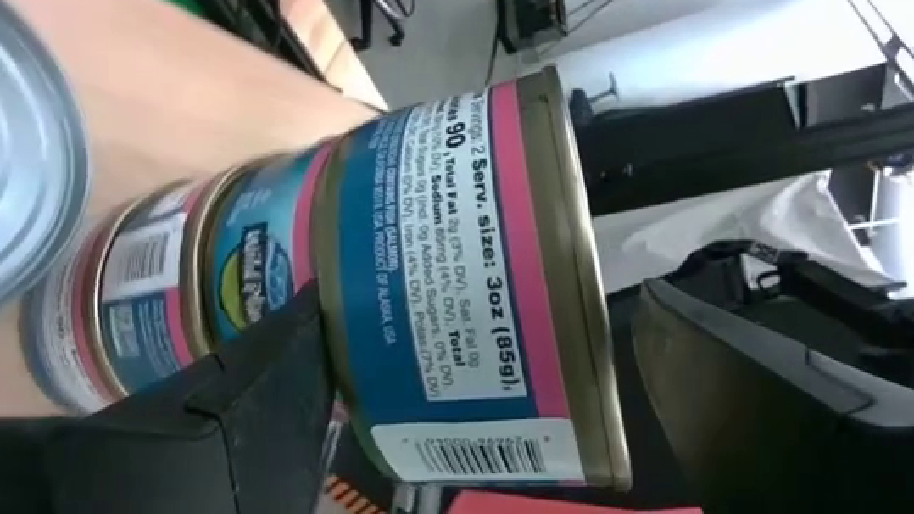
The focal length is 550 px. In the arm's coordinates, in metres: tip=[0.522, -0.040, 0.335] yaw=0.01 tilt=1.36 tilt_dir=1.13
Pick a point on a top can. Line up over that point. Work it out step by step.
Top can: at (465, 311)
Where the gripper would land: (18, 430)
Gap right in the picture ≈ -0.014 m, ignoring height (the point only appears right of the landing spot because of the viewpoint)
Gap up in the picture ≈ -0.008 m, ignoring height (the point only appears above the landing spot because of the viewpoint)
Picture right, in the arm's axes = (cos(yaw), sin(yaw)) = (cos(0.01), sin(0.01)) = (1.000, 0.010)
Picture up, in the arm's axes = (-sin(yaw), cos(yaw)) = (-0.010, 1.000)
Move = gap right · picture right + gap up · picture up = -0.014 · (1.000, 0.010) + (-0.008) · (-0.010, 1.000) = (-0.014, -0.008) m
New position = tip + move = (0.522, -0.040) + (-0.014, -0.008) = (0.508, -0.048) m
Distance to move = √((-0.014)² + (-0.008)²) = 0.016 m
Lined up before the move (within 0.02 m)? 0.016 < 0.02, so yes
